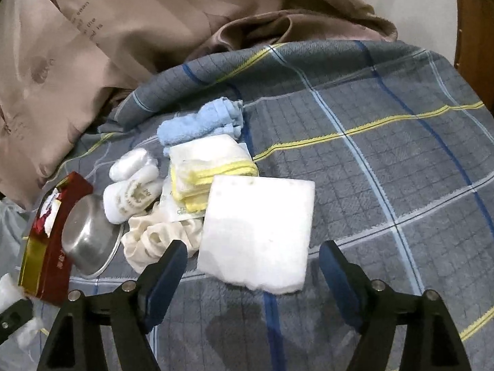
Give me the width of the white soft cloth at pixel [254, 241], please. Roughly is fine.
I'd say 7 cm.

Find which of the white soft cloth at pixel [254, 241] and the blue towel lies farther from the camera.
It would be the blue towel.

